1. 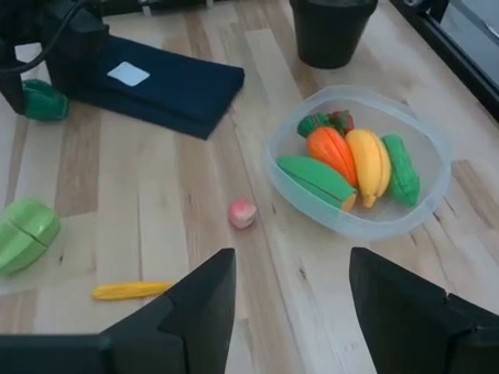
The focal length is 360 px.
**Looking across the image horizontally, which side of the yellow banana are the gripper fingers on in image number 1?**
left

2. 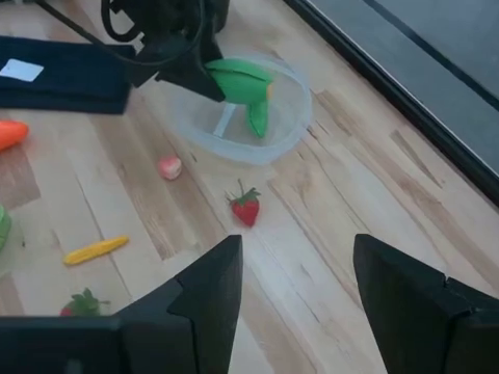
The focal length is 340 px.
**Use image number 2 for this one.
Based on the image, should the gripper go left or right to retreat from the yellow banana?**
right

